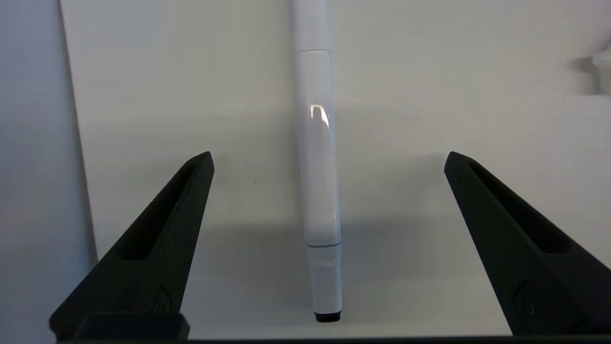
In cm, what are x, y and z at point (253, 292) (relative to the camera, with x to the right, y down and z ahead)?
(-2.9, 5.9, 15.6)

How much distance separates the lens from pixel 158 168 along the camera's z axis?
151 millimetres

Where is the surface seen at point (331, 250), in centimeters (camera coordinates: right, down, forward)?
(1.0, 3.5, 14.4)

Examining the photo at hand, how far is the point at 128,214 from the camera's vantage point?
15.4 cm

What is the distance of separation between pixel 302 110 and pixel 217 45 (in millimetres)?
51

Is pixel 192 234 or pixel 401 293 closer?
pixel 192 234

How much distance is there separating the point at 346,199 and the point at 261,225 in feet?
0.143

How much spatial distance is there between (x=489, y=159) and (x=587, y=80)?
2.17 inches

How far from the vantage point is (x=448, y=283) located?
0.151 metres

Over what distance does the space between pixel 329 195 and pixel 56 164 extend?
13.5 centimetres

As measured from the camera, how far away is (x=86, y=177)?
6.02 inches

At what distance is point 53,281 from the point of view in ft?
0.509

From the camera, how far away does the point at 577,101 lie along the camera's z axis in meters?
0.139

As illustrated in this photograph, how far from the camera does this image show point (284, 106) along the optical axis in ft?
0.475

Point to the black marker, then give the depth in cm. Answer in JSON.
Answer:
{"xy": [317, 167], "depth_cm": 14.4}

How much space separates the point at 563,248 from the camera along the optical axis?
0.243 ft

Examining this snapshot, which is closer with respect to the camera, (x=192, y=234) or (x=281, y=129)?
(x=192, y=234)
